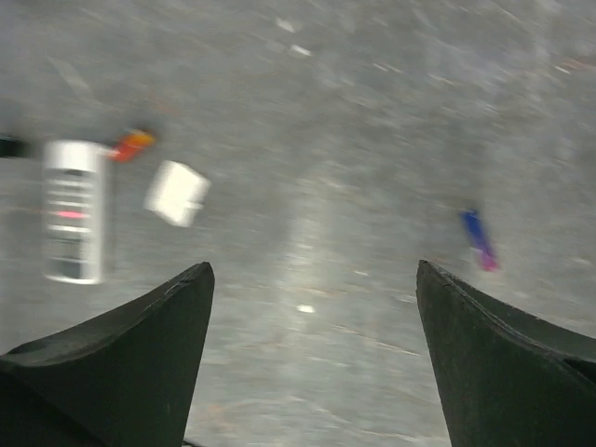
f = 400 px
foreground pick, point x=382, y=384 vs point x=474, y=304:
point x=474, y=304
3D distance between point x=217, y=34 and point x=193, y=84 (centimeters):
4.6
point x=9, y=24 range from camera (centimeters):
42.6
